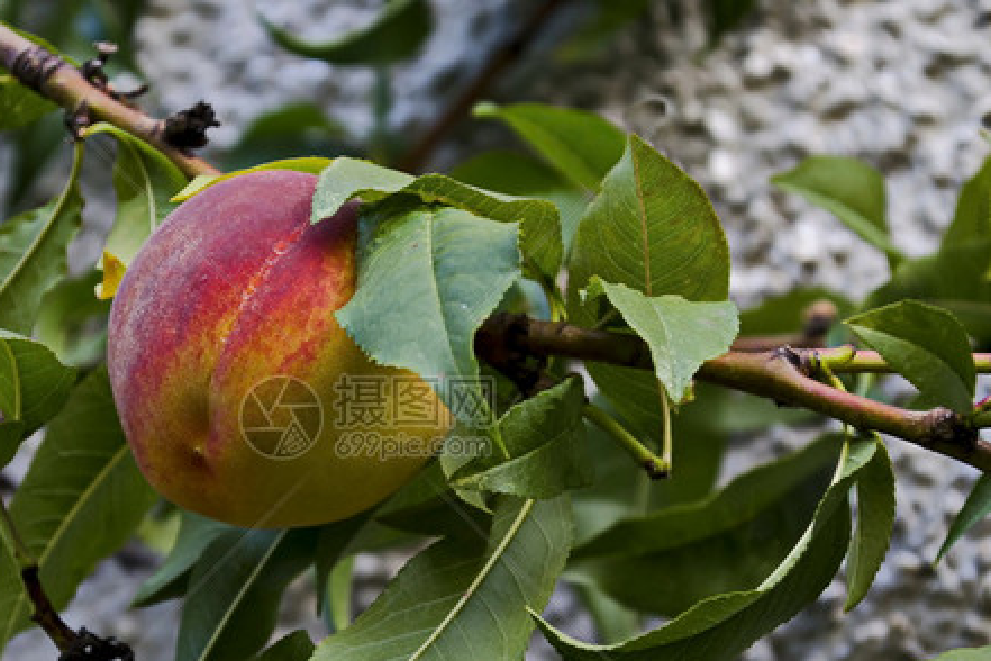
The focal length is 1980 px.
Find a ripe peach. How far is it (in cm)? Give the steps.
Location: (261, 365)
Endpoints: (185, 203), (329, 518)
Span in the image = √((329 − 185)² + (518 − 203)²) = 346 px
True span ≈ 6.5 cm
Distance from the camera = focal length × true span / span in the image = 1980 × 6.5 / 346 = 37.2 cm
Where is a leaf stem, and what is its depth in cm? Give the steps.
Location: (628, 441)
Endpoints: (585, 405), (668, 473)
Span in the image = √((668 − 585)² + (473 − 405)²) = 107 px
True span ≈ 2.1 cm
Distance from the camera = focal length × true span / span in the image = 1980 × 2.1 / 107 = 38.9 cm
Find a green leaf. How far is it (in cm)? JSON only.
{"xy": [66, 513], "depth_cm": 47.0}
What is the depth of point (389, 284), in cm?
34.7
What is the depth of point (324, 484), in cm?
37.5
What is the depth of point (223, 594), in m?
0.447
